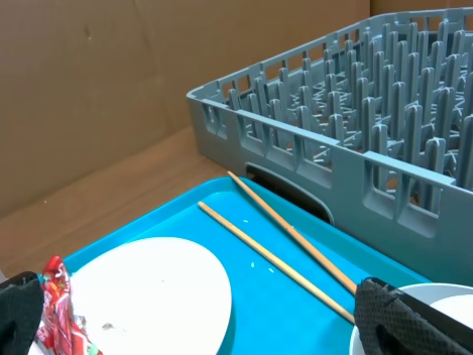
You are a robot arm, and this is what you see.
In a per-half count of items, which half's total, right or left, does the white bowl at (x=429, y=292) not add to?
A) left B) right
A
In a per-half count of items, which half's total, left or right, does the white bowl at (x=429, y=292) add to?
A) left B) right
B
